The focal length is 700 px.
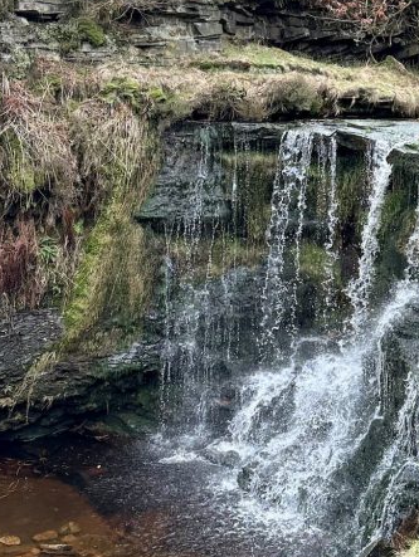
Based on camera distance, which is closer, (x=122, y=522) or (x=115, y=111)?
(x=122, y=522)

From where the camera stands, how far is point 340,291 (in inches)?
311

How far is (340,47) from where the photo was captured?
39.0 feet

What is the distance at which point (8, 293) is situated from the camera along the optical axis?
7590 millimetres

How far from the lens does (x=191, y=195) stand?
27.1ft

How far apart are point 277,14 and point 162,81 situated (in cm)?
389

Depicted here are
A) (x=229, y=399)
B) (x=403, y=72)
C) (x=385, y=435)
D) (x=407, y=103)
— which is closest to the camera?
(x=385, y=435)

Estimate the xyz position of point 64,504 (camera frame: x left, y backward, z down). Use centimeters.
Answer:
(131, -702, 209)

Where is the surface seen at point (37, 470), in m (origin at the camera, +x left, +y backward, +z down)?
(1.69, -7.58, 1.91)

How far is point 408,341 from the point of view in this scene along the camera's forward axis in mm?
6408

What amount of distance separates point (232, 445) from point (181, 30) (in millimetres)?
6197

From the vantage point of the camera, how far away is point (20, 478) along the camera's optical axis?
7.44 metres

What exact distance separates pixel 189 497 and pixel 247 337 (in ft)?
6.65

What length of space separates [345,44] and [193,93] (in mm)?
4754

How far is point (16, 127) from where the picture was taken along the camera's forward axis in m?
7.55

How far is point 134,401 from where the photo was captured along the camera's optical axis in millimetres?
8284

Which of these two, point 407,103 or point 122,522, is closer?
point 122,522

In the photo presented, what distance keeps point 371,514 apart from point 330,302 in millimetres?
2589

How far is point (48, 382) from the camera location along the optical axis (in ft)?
25.4

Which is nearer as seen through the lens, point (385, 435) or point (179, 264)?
point (385, 435)

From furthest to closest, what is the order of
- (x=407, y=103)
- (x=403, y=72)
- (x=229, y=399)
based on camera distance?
(x=403, y=72), (x=407, y=103), (x=229, y=399)

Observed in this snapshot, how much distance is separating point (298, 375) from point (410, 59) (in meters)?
7.27

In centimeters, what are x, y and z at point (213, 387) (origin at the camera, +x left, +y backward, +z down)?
(-7, -821, 123)
